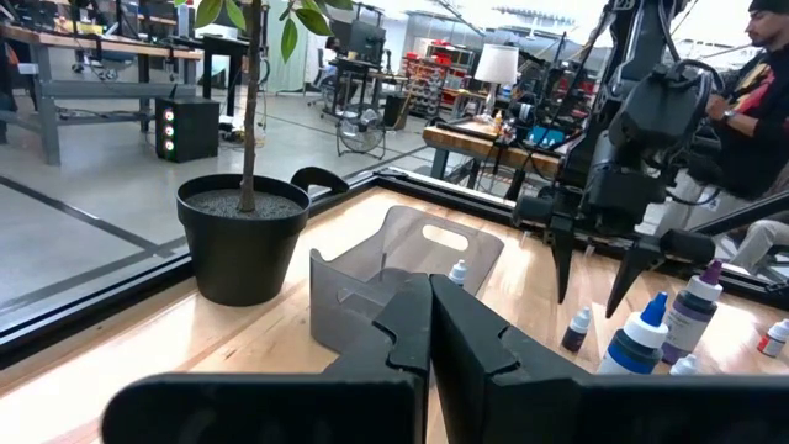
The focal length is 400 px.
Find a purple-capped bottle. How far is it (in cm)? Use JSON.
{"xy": [694, 307], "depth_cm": 40.7}
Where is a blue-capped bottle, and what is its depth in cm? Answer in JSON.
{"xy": [634, 353], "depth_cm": 30.5}
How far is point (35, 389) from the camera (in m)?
0.260
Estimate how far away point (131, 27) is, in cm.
258.1
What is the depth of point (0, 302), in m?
1.386
